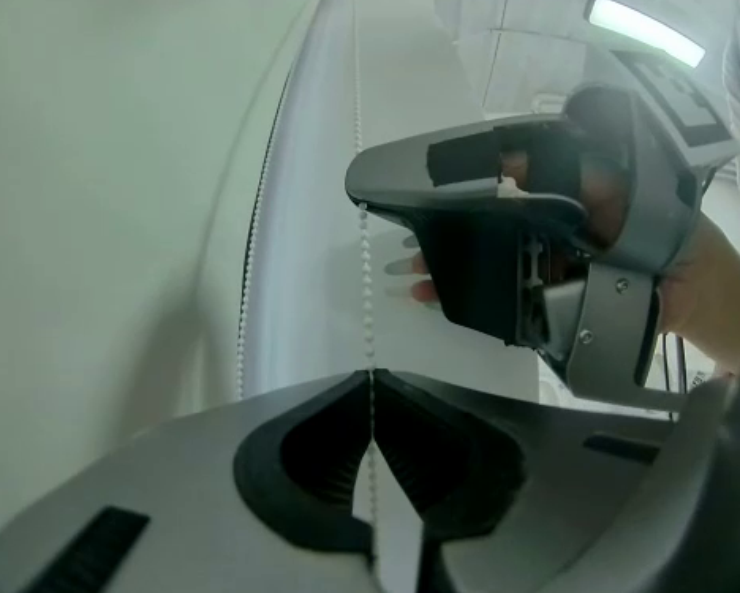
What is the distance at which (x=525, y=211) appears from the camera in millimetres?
75

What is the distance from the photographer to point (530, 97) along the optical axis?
1292 millimetres

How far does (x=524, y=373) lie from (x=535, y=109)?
2.091 meters

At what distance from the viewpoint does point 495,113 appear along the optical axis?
1.514 metres

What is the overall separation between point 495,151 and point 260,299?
0.191 meters

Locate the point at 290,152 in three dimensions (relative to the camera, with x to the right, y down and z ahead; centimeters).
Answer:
(-8.2, -14.4, 20.7)

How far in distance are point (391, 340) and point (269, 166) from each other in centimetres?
20.3

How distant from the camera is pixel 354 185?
0.104m

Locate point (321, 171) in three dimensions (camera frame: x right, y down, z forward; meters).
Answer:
(-0.044, -0.114, 0.197)

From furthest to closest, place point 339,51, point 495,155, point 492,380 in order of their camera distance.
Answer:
point 339,51, point 492,380, point 495,155

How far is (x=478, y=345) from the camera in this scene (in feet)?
0.517

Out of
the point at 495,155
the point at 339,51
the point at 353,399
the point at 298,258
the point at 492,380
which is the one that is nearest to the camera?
the point at 495,155

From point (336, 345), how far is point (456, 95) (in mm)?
267

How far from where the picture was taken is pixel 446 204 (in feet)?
0.278

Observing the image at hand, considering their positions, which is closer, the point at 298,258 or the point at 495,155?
the point at 495,155

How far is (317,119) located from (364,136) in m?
0.065

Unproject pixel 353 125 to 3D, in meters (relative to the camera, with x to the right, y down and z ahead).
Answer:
(-0.016, -0.168, 0.199)

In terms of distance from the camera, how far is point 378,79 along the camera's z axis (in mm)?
204

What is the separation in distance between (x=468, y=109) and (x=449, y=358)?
0.229 metres

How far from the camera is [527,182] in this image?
0.069 metres

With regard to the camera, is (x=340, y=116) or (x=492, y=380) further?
(x=340, y=116)

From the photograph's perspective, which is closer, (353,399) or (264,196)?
(353,399)

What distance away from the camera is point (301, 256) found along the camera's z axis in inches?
7.43
